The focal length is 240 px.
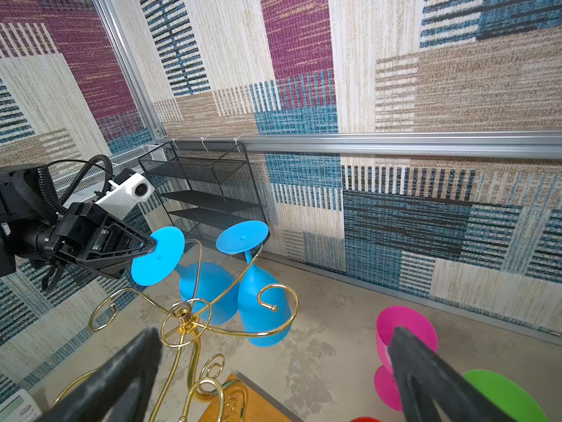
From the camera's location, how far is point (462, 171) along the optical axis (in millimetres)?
443

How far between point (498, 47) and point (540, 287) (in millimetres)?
427

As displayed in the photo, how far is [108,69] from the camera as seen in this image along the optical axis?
0.688m

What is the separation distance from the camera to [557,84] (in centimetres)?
33.1

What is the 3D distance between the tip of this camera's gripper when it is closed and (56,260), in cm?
33.9

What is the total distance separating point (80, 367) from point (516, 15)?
1069mm

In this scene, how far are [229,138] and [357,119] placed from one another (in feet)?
1.064

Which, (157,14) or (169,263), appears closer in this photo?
(169,263)

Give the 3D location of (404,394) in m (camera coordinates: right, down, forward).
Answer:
(0.045, 0.062, 0.087)

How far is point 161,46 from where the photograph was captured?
0.627 m

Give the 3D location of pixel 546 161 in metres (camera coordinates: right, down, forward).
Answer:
(0.415, -0.073, 0.380)

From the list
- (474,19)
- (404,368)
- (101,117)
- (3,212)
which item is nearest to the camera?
(404,368)

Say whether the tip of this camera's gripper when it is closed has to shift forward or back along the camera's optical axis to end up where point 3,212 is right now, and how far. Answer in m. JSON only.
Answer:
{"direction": "forward", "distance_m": 0.177}

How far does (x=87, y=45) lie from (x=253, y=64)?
502mm

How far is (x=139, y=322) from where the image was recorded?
0.689 metres

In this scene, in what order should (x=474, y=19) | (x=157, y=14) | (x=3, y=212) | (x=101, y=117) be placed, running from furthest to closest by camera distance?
(x=101, y=117) → (x=157, y=14) → (x=474, y=19) → (x=3, y=212)

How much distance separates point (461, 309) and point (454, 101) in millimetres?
442

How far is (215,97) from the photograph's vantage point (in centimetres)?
62.7

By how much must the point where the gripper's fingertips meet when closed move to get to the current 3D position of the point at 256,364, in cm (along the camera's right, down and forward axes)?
(-5.1, 27.0, 43.8)

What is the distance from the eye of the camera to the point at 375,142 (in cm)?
43.8

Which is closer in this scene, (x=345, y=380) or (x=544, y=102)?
(x=544, y=102)

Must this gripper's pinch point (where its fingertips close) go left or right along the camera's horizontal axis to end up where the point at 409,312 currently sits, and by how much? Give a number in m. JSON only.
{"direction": "right", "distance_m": 0.212}

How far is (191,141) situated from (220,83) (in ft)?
0.643

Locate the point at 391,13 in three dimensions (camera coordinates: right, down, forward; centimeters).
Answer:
(17.3, -28.8, 37.1)

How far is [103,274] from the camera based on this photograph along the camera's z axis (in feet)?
1.034

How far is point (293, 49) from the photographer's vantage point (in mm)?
468

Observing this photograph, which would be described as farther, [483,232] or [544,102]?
[483,232]
